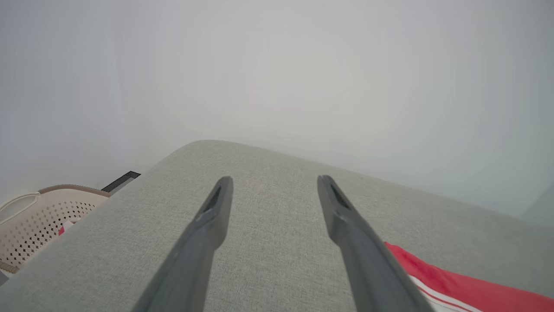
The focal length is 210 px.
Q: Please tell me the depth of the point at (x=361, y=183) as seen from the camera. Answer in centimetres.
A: 37.9
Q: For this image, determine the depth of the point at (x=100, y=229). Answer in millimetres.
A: 243
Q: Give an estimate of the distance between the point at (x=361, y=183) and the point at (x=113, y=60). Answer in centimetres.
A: 76.9
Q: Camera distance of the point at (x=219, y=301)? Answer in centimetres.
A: 19.6
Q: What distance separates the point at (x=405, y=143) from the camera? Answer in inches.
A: 23.7
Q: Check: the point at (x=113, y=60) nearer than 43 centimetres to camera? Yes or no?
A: no
